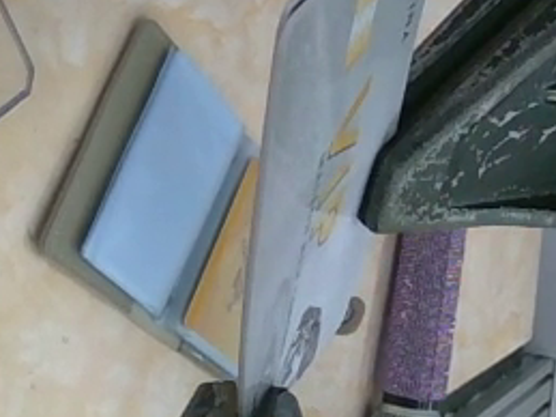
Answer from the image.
Would you say the spot at pixel 67,332 is behind the spot at pixel 484,24, depth-wise, from the camera's view? -> yes
Tell me the distance between the camera and the spot at pixel 106,310. Answer in cm. Reply in plain English. -> Close to 37.4 cm.
I'd like to know how much farther the spot at pixel 41,211 is than the spot at pixel 361,168 from where the camera is. Answer in cm. Reply in plain English. -> The spot at pixel 41,211 sits 19.6 cm further back.
Give the 3D distance separating the spot at pixel 149,102 and the spot at pixel 41,211. Answer in cm. Reply in plain English. -> About 6.1 cm.
Tell me if the spot at pixel 209,357 is beyond 62 cm from the camera. -> no
